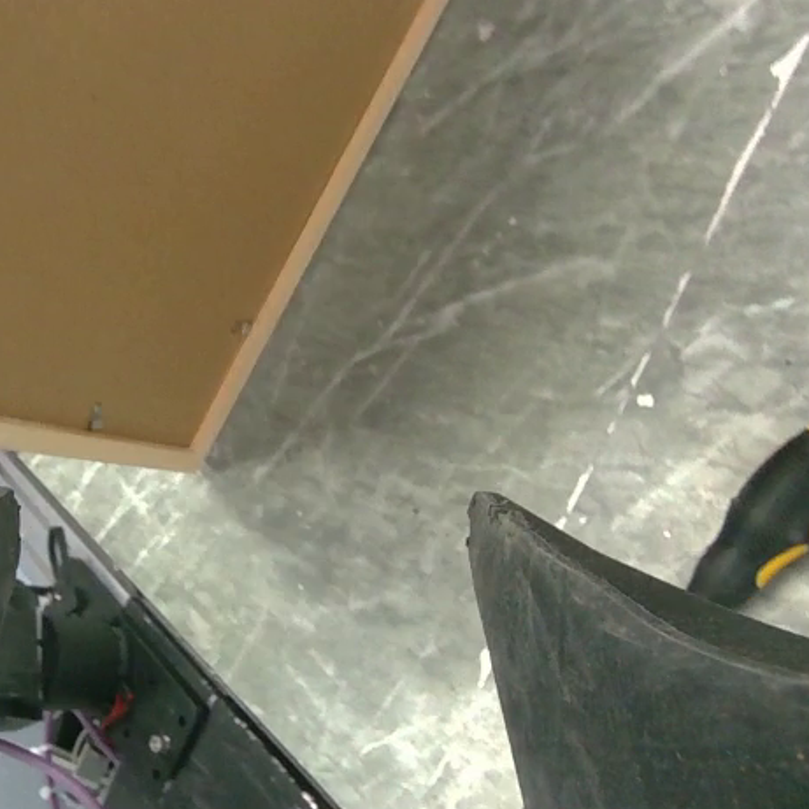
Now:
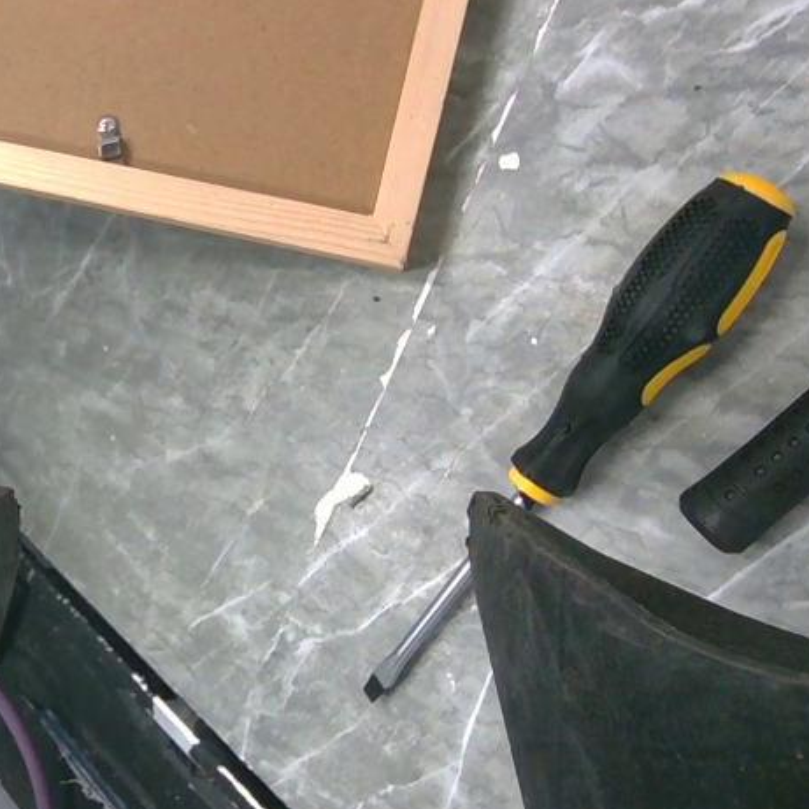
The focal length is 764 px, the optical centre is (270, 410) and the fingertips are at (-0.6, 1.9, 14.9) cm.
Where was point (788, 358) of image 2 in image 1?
out of view
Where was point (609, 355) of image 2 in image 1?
[730, 548]
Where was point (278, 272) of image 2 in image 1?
[455, 466]
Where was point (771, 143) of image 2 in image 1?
out of view
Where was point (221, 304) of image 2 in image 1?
[406, 487]
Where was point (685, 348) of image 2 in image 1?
[787, 546]
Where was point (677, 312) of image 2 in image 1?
[781, 521]
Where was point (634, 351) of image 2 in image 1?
[749, 547]
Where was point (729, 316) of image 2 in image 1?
out of view
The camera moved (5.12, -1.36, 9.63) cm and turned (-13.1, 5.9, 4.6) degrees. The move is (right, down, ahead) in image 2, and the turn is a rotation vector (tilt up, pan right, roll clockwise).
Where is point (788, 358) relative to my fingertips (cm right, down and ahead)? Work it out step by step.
Same point in image 1: out of view, so can't triangulate
Depth by eye ~ 20.3 cm
Right of the camera ~ 14.0 cm
Down from the camera ~ -1.4 cm
From the fingertips = (right, down, depth) - fingertips = (14.0, -1.4, 20.3) - (-0.6, 1.9, 14.9) = (14.6, -3.3, 5.4) cm
Between the fingers? no
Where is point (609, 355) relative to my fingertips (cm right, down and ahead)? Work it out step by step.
Same point in image 1: (730, 548)
Lens distortion: small, but the parallax is too slight for a reliable depth
Depth by eye ~ 21.0 cm
Right of the camera = (x - centre x) * depth / focal length = (609 - 270) * 21.0 / 764 = 9.3 cm
Down from the camera = (y - centre y) * depth / focal length = (355 - 410) * 21.0 / 764 = -1.5 cm
From the fingertips = (right, down, depth) - fingertips = (9.3, -1.5, 21.0) - (-0.6, 1.9, 14.9) = (9.9, -3.4, 6.1) cm
Between the fingers? no
